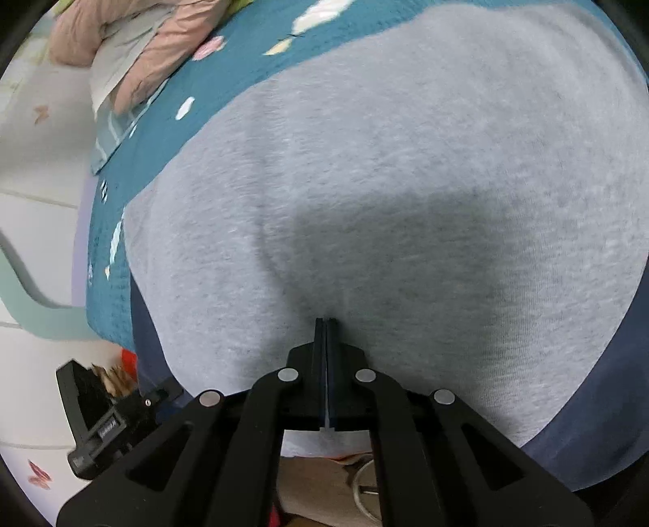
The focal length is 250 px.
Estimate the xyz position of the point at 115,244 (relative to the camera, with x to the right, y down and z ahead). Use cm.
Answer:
(-39.1, -4.0, 34.8)

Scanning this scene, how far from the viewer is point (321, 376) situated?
0.082 m

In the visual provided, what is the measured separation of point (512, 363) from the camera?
0.242ft

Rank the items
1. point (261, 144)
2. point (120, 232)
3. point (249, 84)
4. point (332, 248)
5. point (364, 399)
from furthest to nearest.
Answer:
point (120, 232), point (249, 84), point (261, 144), point (332, 248), point (364, 399)

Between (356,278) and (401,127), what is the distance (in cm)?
7.8

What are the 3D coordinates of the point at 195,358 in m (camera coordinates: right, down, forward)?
(-0.095, 0.070, 0.159)

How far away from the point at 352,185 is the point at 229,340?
11.6 cm

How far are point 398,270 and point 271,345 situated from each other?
0.078m

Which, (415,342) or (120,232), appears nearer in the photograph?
(415,342)

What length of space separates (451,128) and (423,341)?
9.7 centimetres

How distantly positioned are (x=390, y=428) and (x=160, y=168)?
0.356 meters

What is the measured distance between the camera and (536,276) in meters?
0.072

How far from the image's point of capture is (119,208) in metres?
0.371

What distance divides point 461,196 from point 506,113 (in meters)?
0.053

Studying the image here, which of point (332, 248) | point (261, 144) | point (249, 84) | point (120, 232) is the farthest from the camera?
point (120, 232)

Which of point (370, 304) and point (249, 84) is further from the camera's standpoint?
point (249, 84)

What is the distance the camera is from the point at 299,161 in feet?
0.433

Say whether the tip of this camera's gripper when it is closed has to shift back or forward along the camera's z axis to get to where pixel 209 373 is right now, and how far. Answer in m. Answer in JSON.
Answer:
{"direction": "forward", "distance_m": 0.023}

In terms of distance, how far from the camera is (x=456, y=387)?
0.086 metres

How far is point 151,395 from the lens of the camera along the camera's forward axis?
0.534 ft

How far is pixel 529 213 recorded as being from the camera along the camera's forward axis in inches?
2.89

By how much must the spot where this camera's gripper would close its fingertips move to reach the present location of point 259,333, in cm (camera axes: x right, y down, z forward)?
(-3.7, 0.2, 0.5)

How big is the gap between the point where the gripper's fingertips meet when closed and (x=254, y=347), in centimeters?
4.3

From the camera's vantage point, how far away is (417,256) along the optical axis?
0.100 meters

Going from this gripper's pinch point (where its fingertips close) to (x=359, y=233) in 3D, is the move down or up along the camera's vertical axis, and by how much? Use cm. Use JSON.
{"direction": "up", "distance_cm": 5.1}

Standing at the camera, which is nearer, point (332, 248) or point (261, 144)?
point (332, 248)

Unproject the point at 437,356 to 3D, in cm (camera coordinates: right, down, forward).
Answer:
(4.8, 3.8, 9.2)
